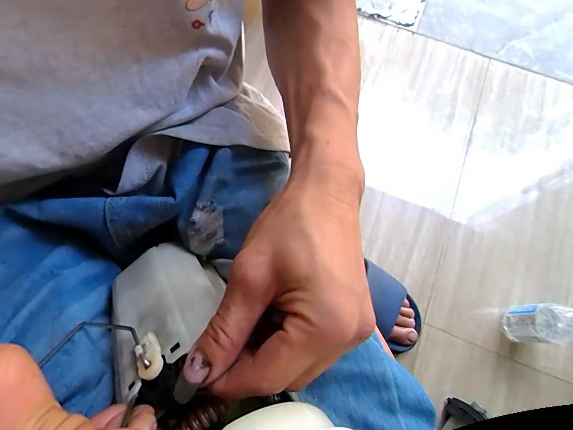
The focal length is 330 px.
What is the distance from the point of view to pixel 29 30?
0.577 ft

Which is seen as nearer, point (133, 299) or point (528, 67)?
point (133, 299)

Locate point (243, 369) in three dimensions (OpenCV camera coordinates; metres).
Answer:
(-0.021, 0.074, 0.161)

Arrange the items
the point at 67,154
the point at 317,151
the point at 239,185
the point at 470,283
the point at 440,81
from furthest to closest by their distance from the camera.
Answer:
1. the point at 440,81
2. the point at 470,283
3. the point at 239,185
4. the point at 67,154
5. the point at 317,151

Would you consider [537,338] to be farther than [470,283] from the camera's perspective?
No

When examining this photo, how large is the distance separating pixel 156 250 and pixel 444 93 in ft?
2.532

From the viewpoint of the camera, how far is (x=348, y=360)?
0.736ft

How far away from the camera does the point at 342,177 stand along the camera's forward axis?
19.5 centimetres

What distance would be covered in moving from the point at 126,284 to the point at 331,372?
0.165m

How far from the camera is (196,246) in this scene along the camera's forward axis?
26.7cm

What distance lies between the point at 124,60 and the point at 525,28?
99.5 centimetres

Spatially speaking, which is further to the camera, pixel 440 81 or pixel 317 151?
pixel 440 81

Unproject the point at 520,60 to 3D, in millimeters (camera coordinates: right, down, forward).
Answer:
(563, -372, 829)

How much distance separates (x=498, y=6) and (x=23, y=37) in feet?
3.483

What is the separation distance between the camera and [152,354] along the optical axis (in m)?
0.181

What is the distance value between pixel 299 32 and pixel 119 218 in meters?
0.190

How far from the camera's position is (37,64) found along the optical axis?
0.611 ft

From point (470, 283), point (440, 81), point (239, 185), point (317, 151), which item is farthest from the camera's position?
point (440, 81)

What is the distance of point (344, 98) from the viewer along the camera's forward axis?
0.219m

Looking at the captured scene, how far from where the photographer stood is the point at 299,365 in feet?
0.491

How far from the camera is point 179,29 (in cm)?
21.6

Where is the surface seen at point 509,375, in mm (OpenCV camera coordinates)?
(373, 269, 575)

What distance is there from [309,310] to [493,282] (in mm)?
628
